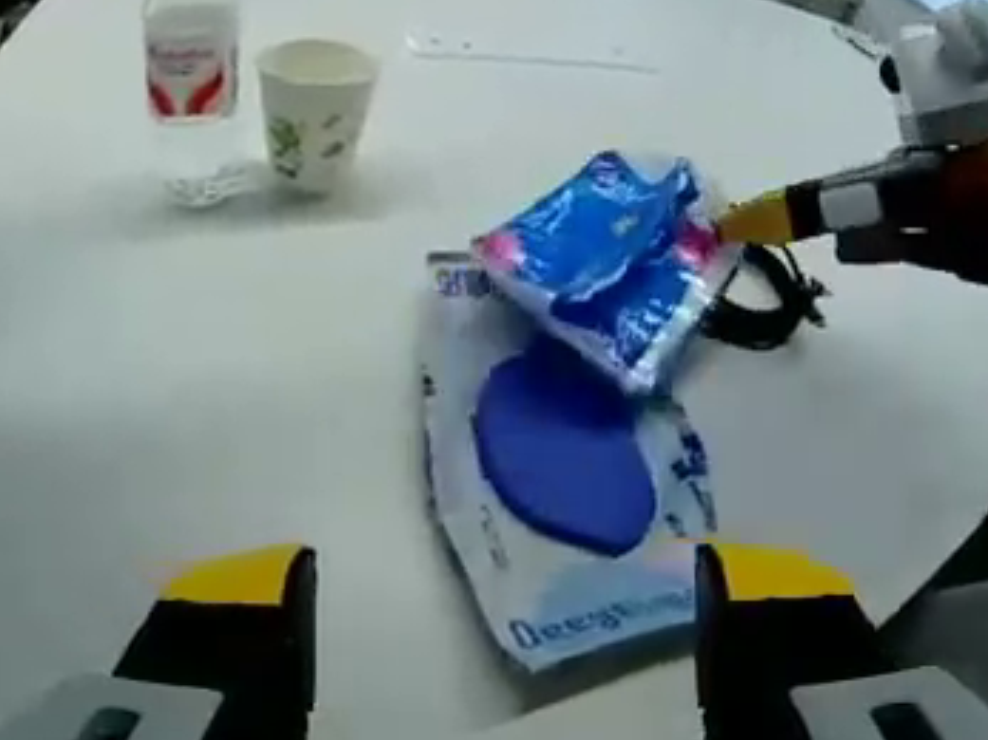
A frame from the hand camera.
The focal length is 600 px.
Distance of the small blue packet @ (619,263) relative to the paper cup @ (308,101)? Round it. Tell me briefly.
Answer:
Close to 18 cm.
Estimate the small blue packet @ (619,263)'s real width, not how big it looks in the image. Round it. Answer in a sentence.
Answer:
It's about 10 cm across.
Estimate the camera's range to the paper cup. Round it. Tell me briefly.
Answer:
Approximately 30 cm.
